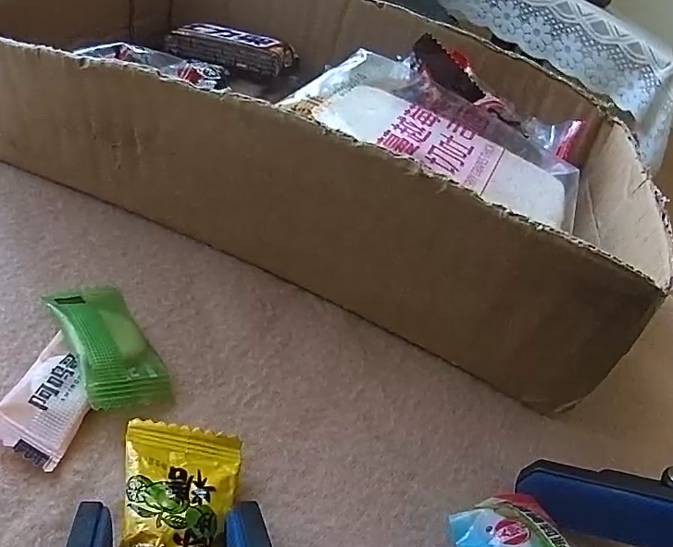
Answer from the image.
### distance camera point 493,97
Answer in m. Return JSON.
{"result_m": 0.258}

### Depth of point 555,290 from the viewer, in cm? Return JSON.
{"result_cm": 14.7}

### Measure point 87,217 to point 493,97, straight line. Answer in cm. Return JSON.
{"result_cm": 19.0}

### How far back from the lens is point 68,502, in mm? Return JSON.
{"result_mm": 114}

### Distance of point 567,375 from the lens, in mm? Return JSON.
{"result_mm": 168}

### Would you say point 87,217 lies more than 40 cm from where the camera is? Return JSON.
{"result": false}

